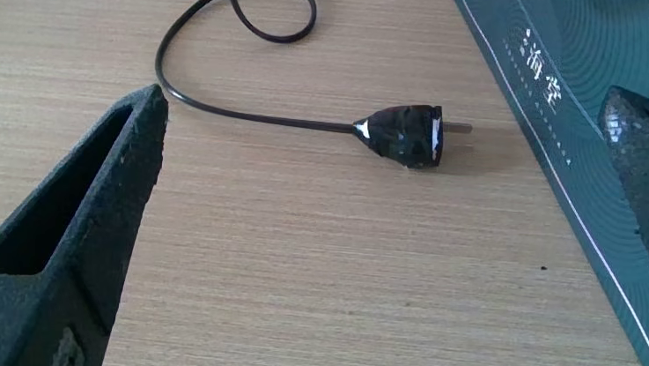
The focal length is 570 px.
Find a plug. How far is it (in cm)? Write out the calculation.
Location: (401, 130)
Edge pixels: (412, 105), (412, 168)
Size in pixels = 168 − 105 = 63 px
Real size ≈ 3.2 cm
Distance = focal length × real size / size in pixels = 570 × 3.2 / 63 = 29.0 cm
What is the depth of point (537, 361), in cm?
22.2
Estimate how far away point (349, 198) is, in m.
0.28
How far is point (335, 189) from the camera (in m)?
0.28
